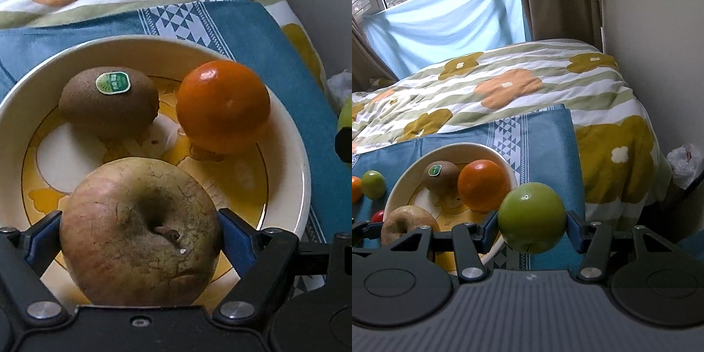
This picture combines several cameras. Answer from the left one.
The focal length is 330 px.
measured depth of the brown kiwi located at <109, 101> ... 8 inches.
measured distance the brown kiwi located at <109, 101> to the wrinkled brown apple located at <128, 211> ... 4 inches.
